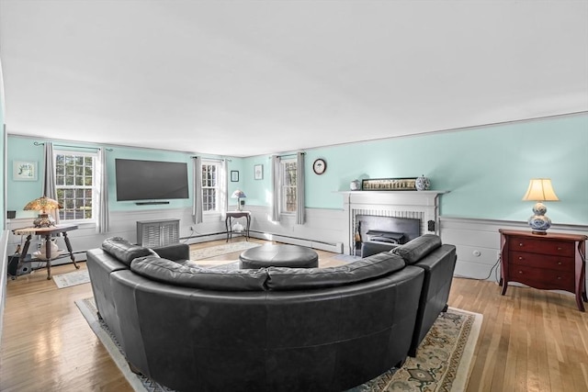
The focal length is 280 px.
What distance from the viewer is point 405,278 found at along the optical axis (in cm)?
192

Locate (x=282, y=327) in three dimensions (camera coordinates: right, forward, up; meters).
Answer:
(-0.06, 1.58, -0.74)

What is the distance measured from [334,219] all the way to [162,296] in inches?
182

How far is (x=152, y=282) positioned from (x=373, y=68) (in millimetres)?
2195

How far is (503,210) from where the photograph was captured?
4.03 m

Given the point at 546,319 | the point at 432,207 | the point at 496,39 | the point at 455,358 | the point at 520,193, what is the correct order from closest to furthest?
1. the point at 496,39
2. the point at 455,358
3. the point at 546,319
4. the point at 520,193
5. the point at 432,207

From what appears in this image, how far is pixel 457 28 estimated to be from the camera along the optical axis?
1660 millimetres

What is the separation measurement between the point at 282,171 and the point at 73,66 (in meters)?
5.12

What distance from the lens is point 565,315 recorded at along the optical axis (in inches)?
119

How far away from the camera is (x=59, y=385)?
1.95 metres

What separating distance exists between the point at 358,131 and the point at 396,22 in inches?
120

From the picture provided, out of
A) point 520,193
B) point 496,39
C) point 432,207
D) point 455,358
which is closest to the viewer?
point 496,39

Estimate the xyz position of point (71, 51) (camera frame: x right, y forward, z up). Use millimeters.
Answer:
(-1502, 1909, 973)

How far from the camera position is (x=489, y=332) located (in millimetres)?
2664

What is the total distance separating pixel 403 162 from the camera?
5.00 m

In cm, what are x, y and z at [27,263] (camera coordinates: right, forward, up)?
(-419, 444, -105)

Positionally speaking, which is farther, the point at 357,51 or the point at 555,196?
the point at 555,196

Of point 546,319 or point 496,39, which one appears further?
point 546,319

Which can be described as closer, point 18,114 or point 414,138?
point 18,114

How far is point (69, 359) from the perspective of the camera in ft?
7.38

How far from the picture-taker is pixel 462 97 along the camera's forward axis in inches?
114

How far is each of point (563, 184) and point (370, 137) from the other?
8.83 ft

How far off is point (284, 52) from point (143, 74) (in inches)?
46.7
